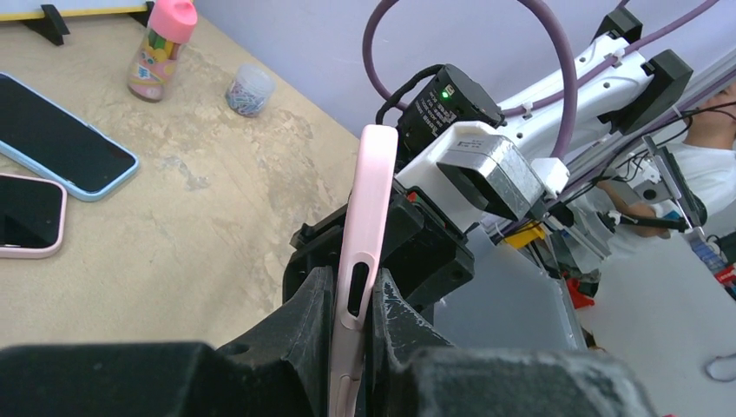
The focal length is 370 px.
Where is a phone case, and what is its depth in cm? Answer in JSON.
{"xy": [123, 177], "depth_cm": 37.3}
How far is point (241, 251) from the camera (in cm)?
42.2
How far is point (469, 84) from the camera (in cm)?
26.0
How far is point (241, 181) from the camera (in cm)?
48.7
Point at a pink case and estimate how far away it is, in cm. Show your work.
Location: (371, 182)
Opposite edges: (338, 268), (376, 274)
Size in the image = √((376 − 338)² + (274 − 268)²) = 38 px
Physical size ≈ 1.2 cm
Depth = focal length × physical size ÷ size in the image = 370 × 1.2 ÷ 38 = 11.7 cm
